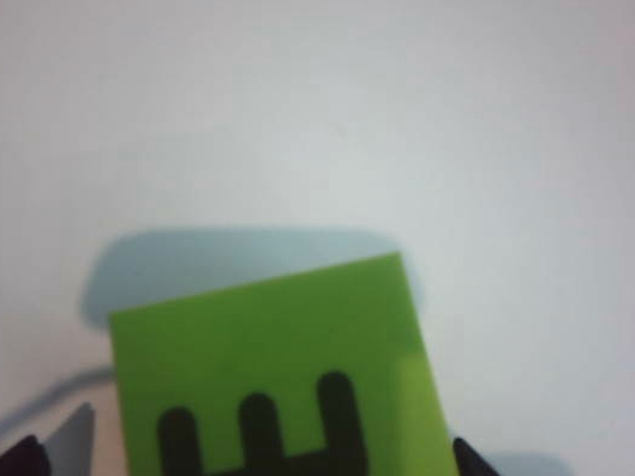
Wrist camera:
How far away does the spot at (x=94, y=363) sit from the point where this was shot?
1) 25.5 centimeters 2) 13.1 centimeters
2
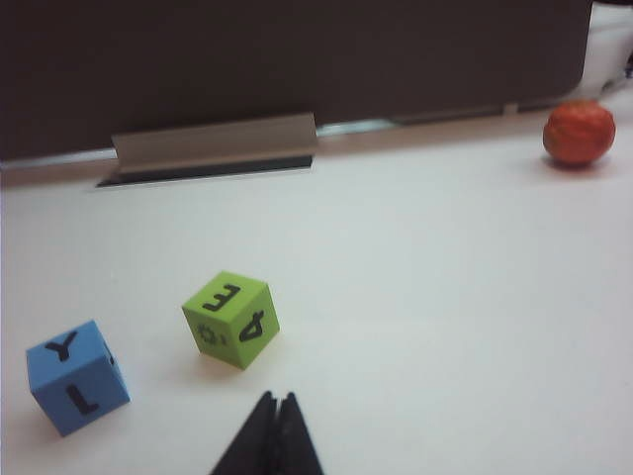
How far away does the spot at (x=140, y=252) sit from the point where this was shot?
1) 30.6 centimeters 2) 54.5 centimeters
2
